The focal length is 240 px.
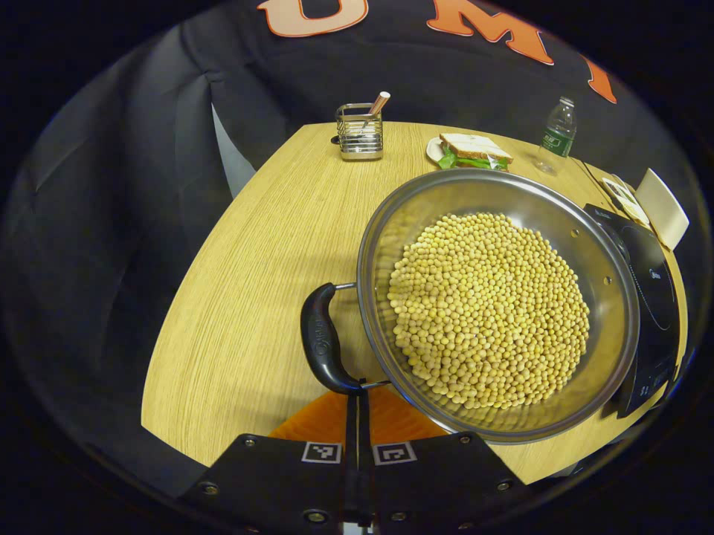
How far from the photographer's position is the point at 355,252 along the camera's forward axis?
0.24 meters

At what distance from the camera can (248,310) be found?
21.1 cm

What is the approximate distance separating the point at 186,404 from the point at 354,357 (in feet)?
0.58

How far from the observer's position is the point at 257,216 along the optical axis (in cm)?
29.7

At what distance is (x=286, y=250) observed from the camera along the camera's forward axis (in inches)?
9.98

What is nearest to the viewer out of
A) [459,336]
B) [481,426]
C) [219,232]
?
[481,426]

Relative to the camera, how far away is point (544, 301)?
0.18m

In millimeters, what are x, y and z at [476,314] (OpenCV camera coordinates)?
(103, 46, 183)

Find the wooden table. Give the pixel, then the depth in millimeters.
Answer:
[247, 297], 220 millimeters

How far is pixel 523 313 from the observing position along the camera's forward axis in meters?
0.18

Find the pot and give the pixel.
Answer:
(608,297)

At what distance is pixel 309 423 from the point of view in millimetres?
86

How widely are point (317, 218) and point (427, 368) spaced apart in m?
0.22

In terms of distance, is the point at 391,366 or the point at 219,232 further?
the point at 219,232

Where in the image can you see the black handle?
(320,346)

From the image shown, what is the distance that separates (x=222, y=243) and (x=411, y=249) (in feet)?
0.76

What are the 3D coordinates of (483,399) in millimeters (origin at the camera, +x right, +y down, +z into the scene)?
(97, 113, 135)

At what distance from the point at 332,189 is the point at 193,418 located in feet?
1.17

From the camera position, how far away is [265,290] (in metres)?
0.22
